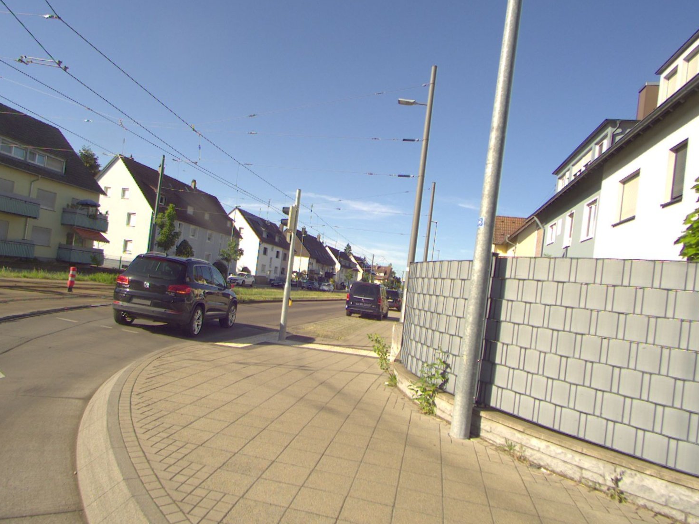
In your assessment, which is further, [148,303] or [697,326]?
[148,303]

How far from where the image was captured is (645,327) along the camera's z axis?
3680mm

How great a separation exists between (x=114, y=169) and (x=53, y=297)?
4092 centimetres

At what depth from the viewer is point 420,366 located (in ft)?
19.4

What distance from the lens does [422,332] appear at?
606 cm

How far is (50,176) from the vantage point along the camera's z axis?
114 feet

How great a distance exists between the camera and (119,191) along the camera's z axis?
1930 inches

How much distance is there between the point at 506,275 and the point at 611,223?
1360cm

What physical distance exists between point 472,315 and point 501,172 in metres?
1.34

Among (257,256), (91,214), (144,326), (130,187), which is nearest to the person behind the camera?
(144,326)

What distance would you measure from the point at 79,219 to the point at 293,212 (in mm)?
32424

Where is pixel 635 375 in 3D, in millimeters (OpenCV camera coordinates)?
(2117, 819, 3662)

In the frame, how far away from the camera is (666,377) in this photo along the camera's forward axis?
354 cm

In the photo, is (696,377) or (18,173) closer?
(696,377)

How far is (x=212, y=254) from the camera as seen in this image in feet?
203

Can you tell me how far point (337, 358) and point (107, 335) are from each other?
448 cm

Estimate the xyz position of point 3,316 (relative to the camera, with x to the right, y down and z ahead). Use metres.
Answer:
(-6.79, 1.04, 8.74)

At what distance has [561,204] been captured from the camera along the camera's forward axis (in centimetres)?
2397

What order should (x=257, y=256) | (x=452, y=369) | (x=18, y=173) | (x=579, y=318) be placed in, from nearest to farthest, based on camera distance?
(x=579, y=318)
(x=452, y=369)
(x=18, y=173)
(x=257, y=256)

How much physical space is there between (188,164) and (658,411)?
64.1 feet

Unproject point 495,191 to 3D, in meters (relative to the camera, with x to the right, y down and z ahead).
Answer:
(1.37, -0.64, 4.61)

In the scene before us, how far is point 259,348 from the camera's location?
9717 millimetres

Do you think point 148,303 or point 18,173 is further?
point 18,173
